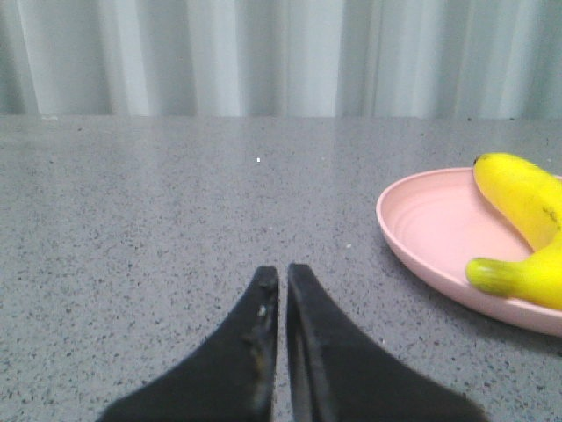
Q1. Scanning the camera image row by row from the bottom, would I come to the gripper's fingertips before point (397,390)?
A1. No.

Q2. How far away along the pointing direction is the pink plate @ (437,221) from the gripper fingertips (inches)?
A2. 8.2 in.

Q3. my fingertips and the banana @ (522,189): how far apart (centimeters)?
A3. The fingertips are 24.7 cm from the banana @ (522,189).

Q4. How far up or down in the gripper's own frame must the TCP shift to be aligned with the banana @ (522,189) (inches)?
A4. The up/down move of the end effector in its own frame that lines it up with the banana @ (522,189) is 1.2 in down.

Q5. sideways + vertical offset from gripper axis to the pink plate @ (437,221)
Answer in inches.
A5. Aligning the claw with the pink plate @ (437,221) in gripper coordinates takes 4.9 in right and 2.6 in down.

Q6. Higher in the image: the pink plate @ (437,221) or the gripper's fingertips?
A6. The pink plate @ (437,221) is higher in the image.

